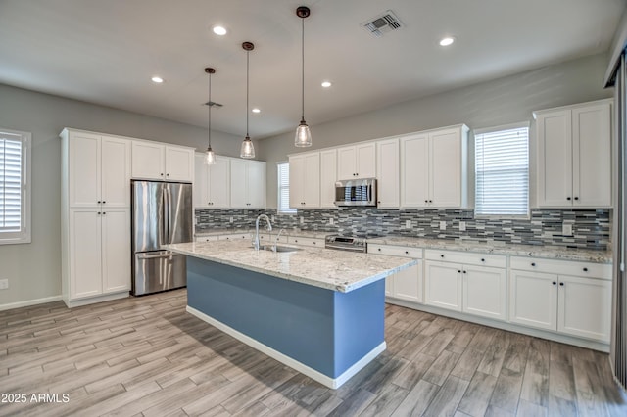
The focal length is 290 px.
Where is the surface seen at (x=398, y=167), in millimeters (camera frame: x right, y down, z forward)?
(1239, -594, 4297)

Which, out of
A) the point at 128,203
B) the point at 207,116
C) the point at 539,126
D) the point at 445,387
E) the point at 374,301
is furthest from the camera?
the point at 207,116

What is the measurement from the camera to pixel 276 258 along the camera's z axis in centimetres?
267

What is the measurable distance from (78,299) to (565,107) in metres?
6.37

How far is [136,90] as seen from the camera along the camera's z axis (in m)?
4.07

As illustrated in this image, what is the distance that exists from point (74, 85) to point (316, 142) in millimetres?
3795

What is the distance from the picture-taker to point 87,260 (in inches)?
163

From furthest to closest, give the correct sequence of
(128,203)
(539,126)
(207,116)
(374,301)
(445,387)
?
(207,116), (128,203), (539,126), (374,301), (445,387)

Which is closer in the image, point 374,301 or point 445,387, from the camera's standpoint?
point 445,387

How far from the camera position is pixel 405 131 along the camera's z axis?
4590 millimetres

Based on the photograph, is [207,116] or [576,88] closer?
[576,88]

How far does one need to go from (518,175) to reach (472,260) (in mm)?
1241

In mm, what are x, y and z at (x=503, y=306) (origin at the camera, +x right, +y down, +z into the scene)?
(2070, 1075, 3211)

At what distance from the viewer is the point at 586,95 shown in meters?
3.19

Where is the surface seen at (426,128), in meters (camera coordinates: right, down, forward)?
(1.67, -1.18, 4.34)

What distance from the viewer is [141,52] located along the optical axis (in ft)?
10.1

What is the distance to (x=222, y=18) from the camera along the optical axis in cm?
252

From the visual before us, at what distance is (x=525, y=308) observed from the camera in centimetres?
307

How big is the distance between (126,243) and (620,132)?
583 cm

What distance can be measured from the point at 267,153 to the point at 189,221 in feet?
8.60

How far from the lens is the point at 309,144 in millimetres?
2715

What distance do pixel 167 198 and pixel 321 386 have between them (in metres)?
3.84
